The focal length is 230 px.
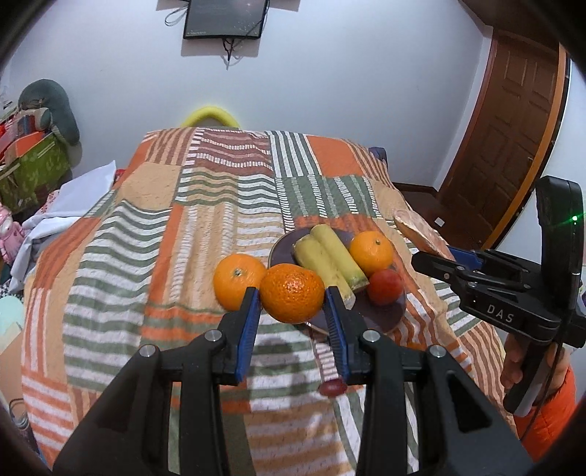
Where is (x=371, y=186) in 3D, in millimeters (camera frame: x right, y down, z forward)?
(176, -113, 485)

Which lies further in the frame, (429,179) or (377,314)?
(429,179)

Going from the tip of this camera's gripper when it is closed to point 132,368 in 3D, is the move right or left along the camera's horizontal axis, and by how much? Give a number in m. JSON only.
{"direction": "left", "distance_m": 0.055}

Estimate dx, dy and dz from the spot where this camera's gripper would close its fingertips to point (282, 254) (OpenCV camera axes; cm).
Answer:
(-1.4, -1.1, 15.8)

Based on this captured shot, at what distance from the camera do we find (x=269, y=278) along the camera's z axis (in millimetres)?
113

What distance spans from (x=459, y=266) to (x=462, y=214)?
2.085 meters

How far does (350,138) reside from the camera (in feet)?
4.606

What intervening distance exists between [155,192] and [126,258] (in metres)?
0.154

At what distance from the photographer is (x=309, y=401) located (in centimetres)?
17.2

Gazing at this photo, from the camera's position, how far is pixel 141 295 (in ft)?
0.643

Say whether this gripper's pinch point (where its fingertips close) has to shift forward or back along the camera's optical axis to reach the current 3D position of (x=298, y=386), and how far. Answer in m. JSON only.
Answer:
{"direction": "forward", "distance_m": 0.052}

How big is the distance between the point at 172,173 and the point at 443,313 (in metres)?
0.529

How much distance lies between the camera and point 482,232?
1443mm

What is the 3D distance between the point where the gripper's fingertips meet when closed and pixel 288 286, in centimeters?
2.6

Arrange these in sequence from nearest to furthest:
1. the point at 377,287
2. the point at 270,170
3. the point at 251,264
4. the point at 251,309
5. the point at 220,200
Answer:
the point at 251,309 < the point at 251,264 < the point at 377,287 < the point at 220,200 < the point at 270,170

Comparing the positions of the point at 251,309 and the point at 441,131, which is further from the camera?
the point at 441,131

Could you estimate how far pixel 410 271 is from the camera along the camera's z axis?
329 millimetres

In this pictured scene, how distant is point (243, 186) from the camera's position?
0.411 metres

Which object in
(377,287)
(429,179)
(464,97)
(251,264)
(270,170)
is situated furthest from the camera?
(429,179)

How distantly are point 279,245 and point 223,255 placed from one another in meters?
0.075

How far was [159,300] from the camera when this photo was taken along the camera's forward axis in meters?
0.207

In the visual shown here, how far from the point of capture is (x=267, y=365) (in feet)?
0.635

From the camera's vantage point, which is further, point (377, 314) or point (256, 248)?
point (256, 248)

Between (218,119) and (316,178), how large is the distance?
91.7 cm

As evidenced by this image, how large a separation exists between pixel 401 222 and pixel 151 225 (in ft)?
1.063

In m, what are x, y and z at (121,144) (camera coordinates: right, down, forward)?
(-1.016, -0.539, 0.956)

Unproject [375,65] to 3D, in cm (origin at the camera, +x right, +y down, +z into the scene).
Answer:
(51.1, -106.7, 104.5)
